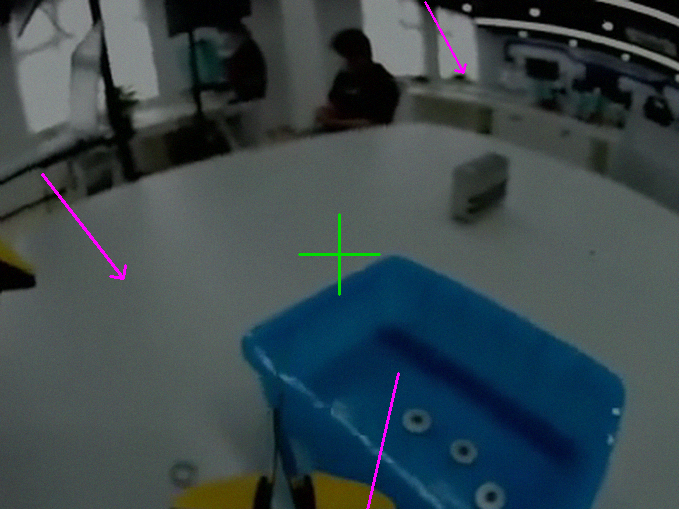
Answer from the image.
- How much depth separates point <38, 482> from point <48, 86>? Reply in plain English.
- The gap is 241.0 centimeters.
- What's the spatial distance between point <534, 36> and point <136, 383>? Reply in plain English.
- Looks like 684.8 centimeters.
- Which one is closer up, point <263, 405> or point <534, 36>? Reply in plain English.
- Point <263, 405>, by the look of it.
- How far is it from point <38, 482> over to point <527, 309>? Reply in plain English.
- Estimated: 37.1 centimeters.
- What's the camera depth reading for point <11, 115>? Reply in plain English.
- The camera is 234.3 centimeters from point <11, 115>.
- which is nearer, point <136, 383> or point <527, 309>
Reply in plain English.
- Point <136, 383> is nearer the lens.
